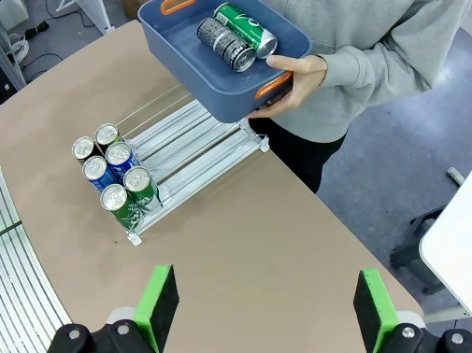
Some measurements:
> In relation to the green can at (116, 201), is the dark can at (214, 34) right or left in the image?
Right
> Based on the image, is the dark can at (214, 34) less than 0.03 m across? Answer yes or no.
No
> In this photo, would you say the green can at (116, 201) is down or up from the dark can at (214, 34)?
Down
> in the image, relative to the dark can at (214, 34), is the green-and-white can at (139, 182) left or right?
Left
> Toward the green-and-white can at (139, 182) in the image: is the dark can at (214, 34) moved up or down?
Down
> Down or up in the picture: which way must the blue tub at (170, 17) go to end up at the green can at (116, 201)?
Down
